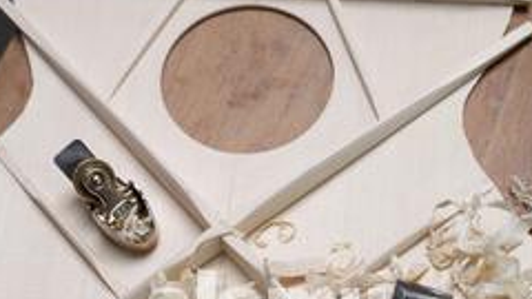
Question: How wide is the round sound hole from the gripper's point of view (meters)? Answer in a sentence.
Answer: The round sound hole has a width of 0.108m.

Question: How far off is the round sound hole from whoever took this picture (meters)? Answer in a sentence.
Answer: The distance between the lens and the round sound hole is 0.876m.

